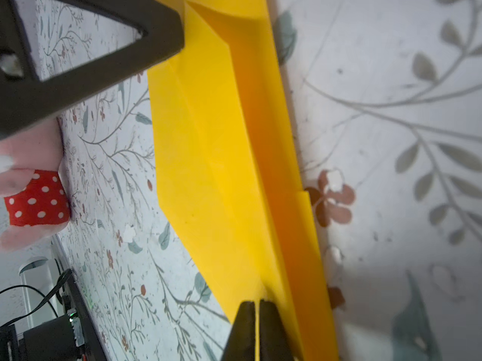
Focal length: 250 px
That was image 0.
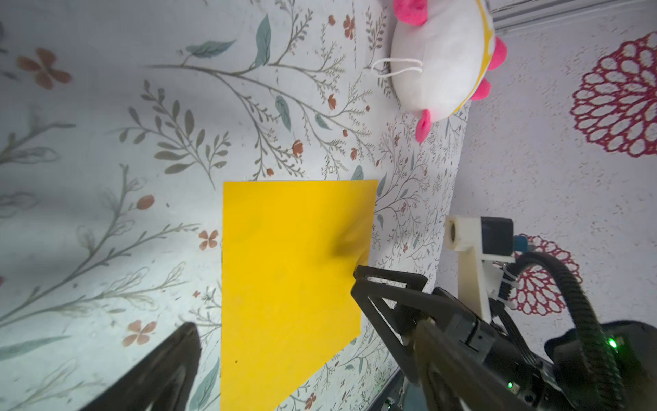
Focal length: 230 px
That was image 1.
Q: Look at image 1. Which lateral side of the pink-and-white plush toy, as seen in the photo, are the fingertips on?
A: left
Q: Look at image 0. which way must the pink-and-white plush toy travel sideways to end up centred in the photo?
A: right
